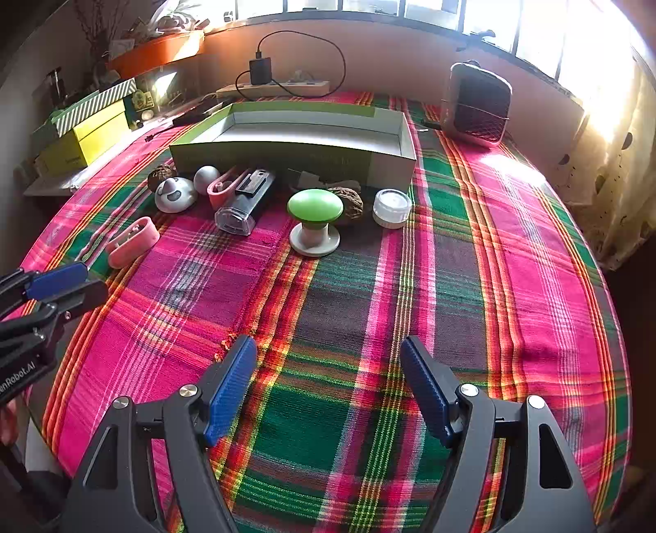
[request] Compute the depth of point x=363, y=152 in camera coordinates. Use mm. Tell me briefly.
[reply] The depth of point x=363, y=152 is 184 millimeters.
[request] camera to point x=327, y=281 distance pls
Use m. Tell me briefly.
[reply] The estimated depth of point x=327, y=281 from the camera is 0.149 meters.
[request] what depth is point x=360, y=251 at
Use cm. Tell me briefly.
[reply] The z-distance from the camera to point x=360, y=251 is 16.6 centimeters.
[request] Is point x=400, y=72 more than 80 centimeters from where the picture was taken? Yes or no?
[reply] no
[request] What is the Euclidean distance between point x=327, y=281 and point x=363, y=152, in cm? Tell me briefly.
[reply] The distance separating point x=327, y=281 and point x=363, y=152 is roughly 11.1 centimeters.
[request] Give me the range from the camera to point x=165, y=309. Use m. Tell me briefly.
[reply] Relative to the camera, point x=165, y=309 sits at a depth of 0.133 meters.
